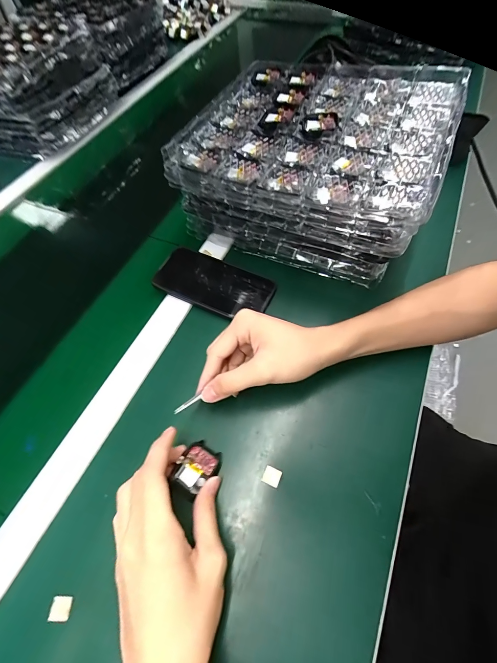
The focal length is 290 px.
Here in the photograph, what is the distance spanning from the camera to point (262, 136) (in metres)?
0.37

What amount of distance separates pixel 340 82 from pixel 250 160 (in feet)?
0.66

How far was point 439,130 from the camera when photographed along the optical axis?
0.33m

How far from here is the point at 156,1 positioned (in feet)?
2.53

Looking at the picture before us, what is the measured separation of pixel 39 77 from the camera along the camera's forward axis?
22.41 inches

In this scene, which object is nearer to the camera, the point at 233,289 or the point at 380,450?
the point at 380,450

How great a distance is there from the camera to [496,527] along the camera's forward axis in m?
0.39

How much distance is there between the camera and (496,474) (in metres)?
0.41

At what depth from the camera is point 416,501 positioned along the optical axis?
433mm

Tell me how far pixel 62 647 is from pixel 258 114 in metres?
1.08

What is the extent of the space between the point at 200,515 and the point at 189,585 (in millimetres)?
50

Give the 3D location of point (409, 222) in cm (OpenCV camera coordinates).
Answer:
(15.0, -10.2, 27.3)

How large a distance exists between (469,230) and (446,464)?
1.851 feet

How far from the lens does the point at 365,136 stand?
343 mm

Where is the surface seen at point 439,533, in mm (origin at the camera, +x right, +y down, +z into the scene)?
(265, 280, 407)

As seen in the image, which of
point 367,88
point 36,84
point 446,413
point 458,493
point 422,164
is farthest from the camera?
point 446,413

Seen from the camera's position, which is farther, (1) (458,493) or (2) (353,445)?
(1) (458,493)

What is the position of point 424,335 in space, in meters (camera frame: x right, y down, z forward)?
(0.191, 0.004, 0.319)

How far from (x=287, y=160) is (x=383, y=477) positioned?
0.37 m

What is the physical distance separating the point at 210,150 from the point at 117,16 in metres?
0.68

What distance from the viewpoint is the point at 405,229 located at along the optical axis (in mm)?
280

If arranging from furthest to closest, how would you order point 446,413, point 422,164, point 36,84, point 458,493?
point 446,413 > point 36,84 > point 458,493 > point 422,164

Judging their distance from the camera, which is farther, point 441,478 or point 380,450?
point 441,478
